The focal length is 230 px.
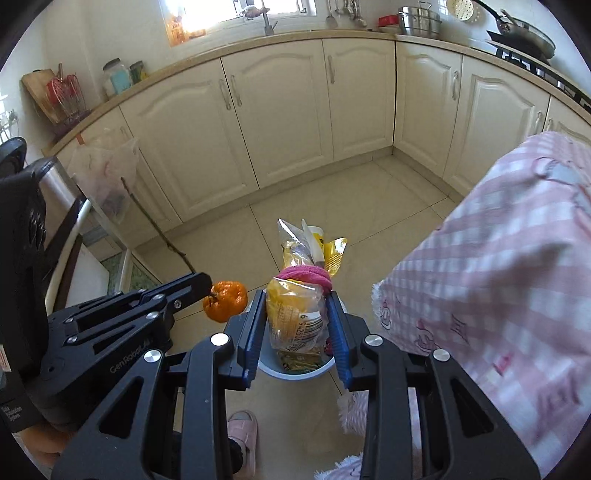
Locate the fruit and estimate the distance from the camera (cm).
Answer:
[225, 300], 16.6 cm

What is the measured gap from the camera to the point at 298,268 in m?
0.121

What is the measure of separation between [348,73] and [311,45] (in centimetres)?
23.1

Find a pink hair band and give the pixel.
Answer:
(306, 275)

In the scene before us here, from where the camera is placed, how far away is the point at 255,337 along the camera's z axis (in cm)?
8.3

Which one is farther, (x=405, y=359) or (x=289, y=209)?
(x=289, y=209)

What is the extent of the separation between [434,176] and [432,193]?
0.096 meters

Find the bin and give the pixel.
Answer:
[292,371]

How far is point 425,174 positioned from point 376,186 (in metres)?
0.319

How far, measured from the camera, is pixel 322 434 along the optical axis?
1.630 feet

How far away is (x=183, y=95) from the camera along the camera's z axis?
0.653 meters

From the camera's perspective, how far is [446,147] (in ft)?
2.789

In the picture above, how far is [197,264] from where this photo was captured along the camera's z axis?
98.4 cm

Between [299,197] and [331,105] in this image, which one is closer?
[331,105]

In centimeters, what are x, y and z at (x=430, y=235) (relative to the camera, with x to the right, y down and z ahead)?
(14.7, -0.5, 21.2)

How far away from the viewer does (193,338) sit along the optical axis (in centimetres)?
75.4

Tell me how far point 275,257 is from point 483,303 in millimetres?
858

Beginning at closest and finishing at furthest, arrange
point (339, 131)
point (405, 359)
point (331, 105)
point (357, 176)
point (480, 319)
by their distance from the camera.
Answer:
point (405, 359) → point (480, 319) → point (331, 105) → point (339, 131) → point (357, 176)

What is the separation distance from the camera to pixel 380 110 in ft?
3.344

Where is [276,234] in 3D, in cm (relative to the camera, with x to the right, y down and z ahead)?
(-7.5, -2.7, 102.1)
